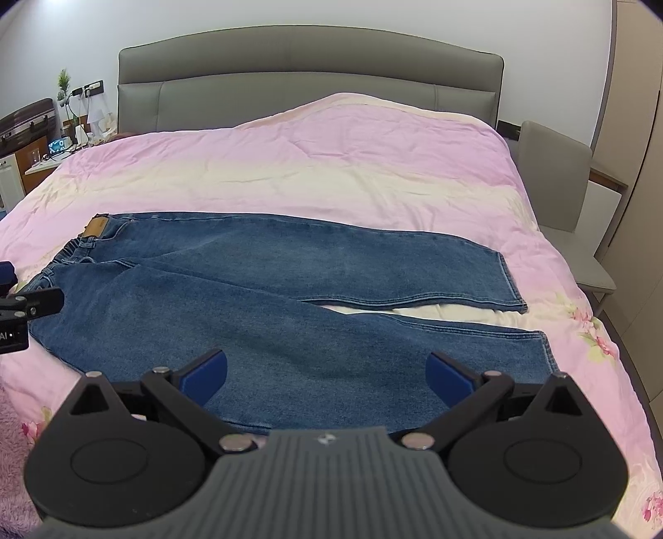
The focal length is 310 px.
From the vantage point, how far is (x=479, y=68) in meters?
1.039

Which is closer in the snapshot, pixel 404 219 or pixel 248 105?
pixel 404 219

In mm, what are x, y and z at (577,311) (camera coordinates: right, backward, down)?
(471, -445, 61)

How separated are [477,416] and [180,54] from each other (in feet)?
5.366

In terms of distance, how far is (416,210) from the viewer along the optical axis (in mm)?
676

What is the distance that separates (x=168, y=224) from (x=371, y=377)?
49.7cm

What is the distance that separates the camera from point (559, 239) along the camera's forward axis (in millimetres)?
1026

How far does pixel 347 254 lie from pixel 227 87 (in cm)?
108.6

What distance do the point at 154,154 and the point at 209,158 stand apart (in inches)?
9.22

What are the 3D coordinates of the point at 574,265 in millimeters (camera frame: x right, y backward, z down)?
(902, -874, -47)

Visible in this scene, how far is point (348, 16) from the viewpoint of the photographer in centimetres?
102.7

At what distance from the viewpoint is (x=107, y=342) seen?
0.338 m

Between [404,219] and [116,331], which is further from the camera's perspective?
[404,219]

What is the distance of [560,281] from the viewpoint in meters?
0.505

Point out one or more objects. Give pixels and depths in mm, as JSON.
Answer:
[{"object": "grey chair", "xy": [555, 183], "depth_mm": 988}, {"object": "grey headboard", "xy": [311, 79], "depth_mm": 1110}]

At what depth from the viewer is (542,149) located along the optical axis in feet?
3.079

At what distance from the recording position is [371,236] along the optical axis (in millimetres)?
587

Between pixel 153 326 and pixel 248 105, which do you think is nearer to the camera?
pixel 153 326
